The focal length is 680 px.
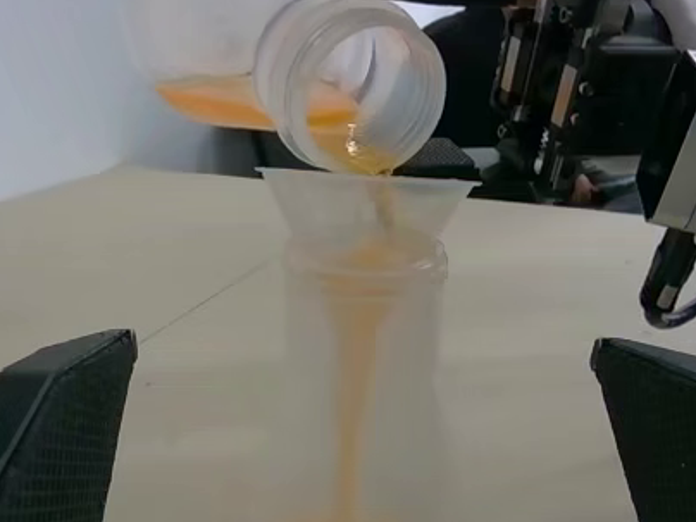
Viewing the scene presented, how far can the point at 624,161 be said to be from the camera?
0.201 meters

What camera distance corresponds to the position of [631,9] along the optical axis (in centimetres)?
19.6

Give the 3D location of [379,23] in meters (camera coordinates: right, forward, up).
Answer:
(0.009, 0.194, 0.066)

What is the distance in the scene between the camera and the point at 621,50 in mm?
186

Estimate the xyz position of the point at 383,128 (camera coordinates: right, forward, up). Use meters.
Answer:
(0.011, 0.212, 0.040)

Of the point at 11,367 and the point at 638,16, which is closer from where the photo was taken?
the point at 11,367

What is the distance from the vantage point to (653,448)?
0.085m

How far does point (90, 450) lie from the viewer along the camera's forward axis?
0.079 m

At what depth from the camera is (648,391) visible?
87 mm

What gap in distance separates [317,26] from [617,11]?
0.082 m

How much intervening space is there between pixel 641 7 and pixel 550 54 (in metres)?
0.027

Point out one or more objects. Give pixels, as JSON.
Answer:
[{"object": "funnel", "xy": [362, 205]}, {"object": "bottle", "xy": [362, 466]}]

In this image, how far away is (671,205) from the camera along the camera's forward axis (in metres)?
0.193

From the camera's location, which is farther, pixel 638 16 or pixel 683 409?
pixel 638 16

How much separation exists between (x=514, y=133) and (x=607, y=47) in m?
0.040

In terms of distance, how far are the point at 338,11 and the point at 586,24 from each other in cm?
6.8

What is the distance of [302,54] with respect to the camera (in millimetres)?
191
